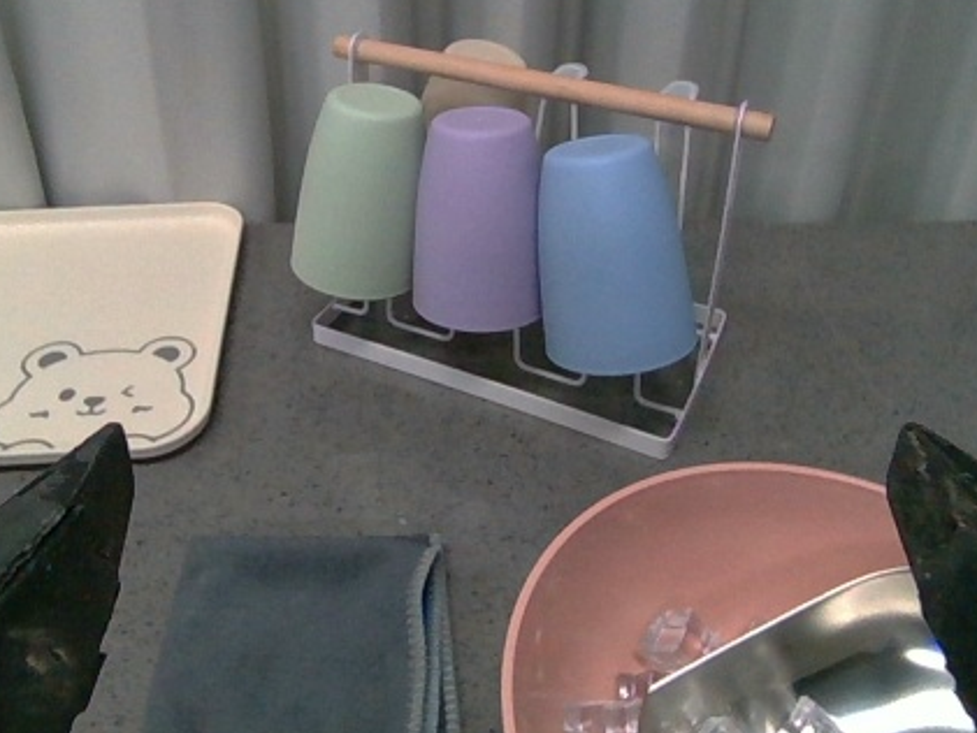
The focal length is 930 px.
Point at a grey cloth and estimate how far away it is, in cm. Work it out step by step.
Location: (305, 669)
Edges: (158, 661), (453, 661)
Span in the image = 453 − 158 = 295 px
Actual span ≈ 12.5 cm
Distance from the camera = focal length × actual span / span in the image = 930 × 12.5 / 295 = 39.4 cm
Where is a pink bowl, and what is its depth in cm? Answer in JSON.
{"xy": [743, 541], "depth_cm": 36.2}
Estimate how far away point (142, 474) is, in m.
0.497
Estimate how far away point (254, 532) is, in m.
0.461
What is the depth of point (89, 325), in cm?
61.2
